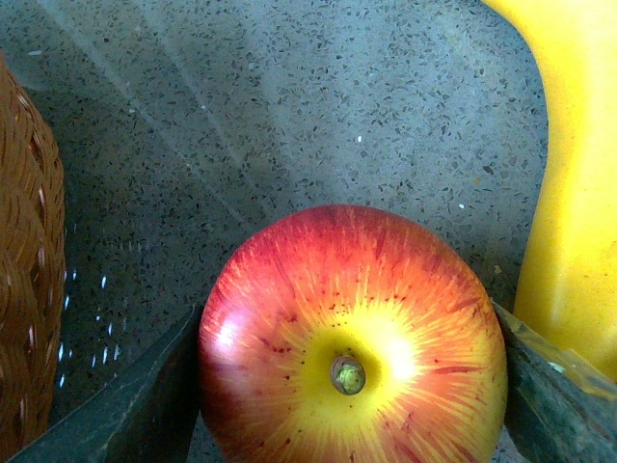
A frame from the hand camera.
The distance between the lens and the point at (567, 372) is 7.1 cm.
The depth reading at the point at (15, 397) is 11.0 cm.
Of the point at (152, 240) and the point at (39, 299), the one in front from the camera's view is the point at (39, 299).
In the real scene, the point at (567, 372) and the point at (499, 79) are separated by 12.4 cm, point to point.
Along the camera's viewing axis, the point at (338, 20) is 16.5 cm out.
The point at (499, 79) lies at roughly 15.3 cm from the camera.
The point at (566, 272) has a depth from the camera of 10.5 cm.
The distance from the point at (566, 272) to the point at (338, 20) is 13.2 cm.
